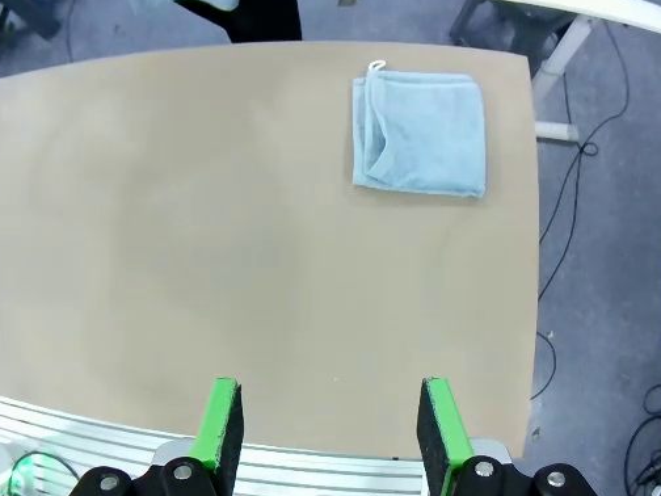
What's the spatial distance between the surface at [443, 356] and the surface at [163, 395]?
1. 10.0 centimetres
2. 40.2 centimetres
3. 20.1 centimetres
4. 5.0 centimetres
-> 2
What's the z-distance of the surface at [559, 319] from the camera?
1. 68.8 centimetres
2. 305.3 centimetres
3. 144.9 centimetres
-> 3
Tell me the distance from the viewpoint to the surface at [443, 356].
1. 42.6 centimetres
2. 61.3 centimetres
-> 2
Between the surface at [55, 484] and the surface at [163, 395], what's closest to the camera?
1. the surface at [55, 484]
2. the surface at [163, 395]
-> 2
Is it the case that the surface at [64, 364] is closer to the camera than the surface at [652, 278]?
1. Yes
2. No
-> 1
